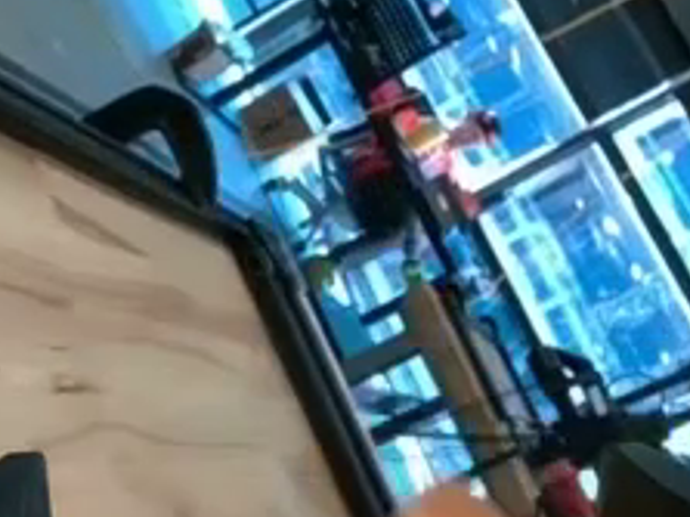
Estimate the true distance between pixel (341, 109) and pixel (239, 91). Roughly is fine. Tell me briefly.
Straight-line distance, pixel (341, 109) to pixel (239, 91): 0.5m.
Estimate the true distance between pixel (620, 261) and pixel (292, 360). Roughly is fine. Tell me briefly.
Straight-line distance, pixel (620, 261) to pixel (292, 360): 3.8m.
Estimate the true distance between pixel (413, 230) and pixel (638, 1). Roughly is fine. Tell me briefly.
Straight-line distance, pixel (413, 230) to pixel (638, 1): 1.4m.
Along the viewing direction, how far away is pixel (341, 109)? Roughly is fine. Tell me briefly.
Pixel (341, 109) sits 4.5m from the camera.
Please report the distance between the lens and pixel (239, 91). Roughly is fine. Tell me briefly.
Measured from the camera, pixel (239, 91) is 4.7m away.
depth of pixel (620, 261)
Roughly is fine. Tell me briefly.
Pixel (620, 261) sits 4.4m from the camera.
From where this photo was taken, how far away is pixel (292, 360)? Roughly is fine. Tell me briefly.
Seen from the camera, pixel (292, 360) lies at a depth of 0.8m.
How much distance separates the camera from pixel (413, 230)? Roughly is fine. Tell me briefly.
Looking through the camera, pixel (413, 230) is about 4.2m away.
